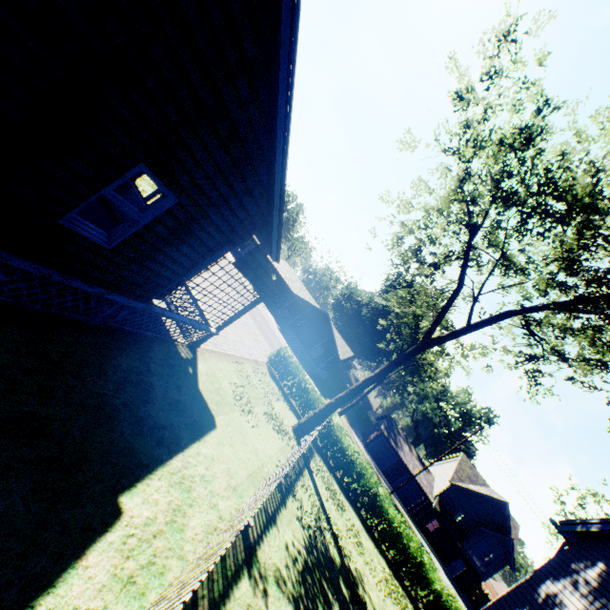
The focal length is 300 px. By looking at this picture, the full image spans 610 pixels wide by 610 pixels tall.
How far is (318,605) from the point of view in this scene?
27.1 feet

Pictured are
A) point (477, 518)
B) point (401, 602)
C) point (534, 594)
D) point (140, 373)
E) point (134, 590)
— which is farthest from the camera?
point (477, 518)

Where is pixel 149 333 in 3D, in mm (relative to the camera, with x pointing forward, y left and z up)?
(9164, 4682, -845)

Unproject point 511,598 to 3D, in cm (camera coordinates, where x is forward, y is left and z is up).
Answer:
(877, -593, -842)

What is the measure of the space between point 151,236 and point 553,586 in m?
13.5

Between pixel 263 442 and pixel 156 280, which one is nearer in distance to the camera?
pixel 156 280

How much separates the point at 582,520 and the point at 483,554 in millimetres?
44714

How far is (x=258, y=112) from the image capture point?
522 cm

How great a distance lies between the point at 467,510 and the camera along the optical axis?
3938cm

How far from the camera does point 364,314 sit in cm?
6469

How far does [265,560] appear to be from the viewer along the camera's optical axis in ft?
24.4

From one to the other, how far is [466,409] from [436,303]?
73.0m

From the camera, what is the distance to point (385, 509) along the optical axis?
58.6 feet

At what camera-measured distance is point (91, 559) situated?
413 cm

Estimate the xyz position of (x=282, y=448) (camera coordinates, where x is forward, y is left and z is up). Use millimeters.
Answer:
(13422, 986, -6312)

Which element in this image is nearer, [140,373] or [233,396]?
[140,373]

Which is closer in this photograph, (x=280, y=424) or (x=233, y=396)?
(x=233, y=396)

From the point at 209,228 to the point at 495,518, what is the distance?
5035 cm

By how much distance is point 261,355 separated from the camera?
2134 cm

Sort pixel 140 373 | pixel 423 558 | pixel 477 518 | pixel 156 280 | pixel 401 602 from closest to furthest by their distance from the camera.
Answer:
pixel 156 280 → pixel 140 373 → pixel 401 602 → pixel 423 558 → pixel 477 518

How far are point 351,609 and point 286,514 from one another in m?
3.59

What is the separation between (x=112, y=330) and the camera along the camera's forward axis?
7.82 meters

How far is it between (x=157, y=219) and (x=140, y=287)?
205 centimetres
